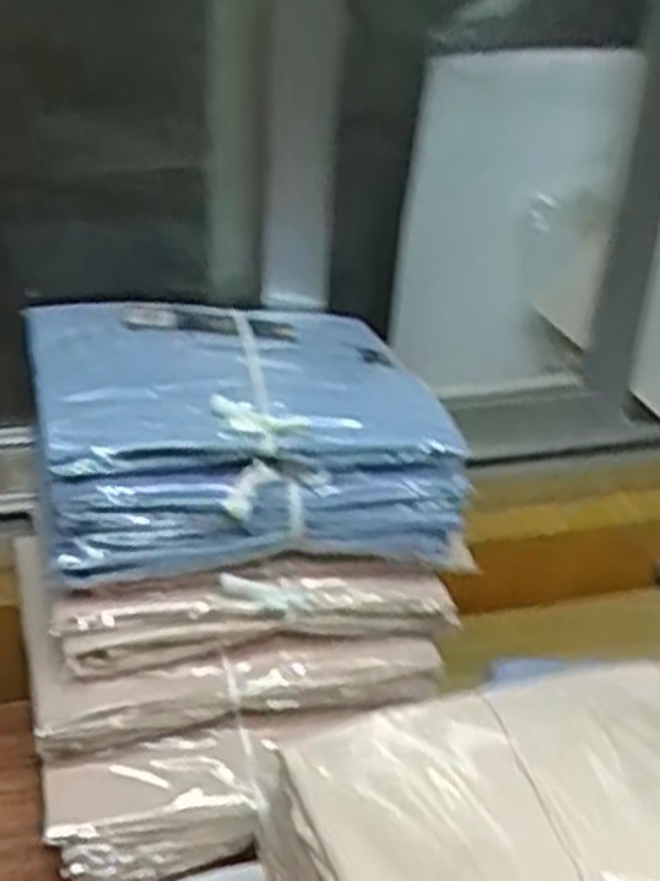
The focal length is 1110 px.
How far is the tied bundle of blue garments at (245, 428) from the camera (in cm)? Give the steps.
Opposite edges: (38, 465), (464, 439)
Physical span ≈ 29.0 cm
Span in the image = √((464 - 38)² + (465 - 439)²) = 427 px
Depth = focal length × physical span / span in the image = 1110 × 29.0 / 427 = 75.4 cm
